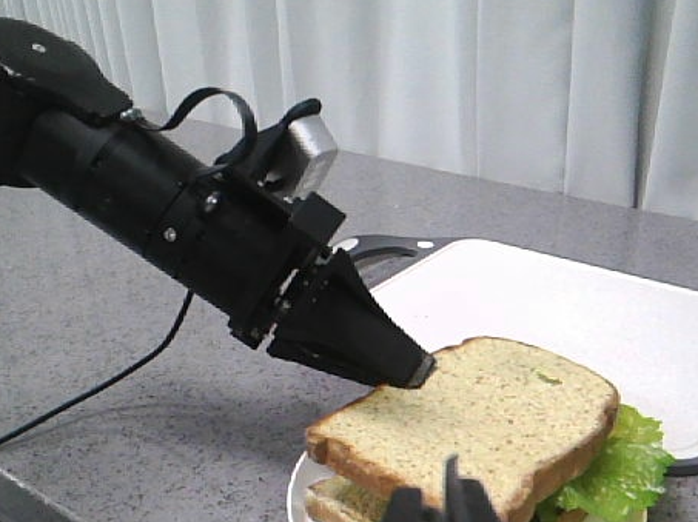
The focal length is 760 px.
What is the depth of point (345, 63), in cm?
96.3
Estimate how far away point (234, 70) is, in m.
1.074
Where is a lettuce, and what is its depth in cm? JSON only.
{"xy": [620, 484], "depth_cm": 36.4}
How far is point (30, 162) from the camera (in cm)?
35.8
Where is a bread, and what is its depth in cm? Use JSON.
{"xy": [524, 414], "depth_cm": 37.5}
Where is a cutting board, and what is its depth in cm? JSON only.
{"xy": [692, 356], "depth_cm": 53.6}
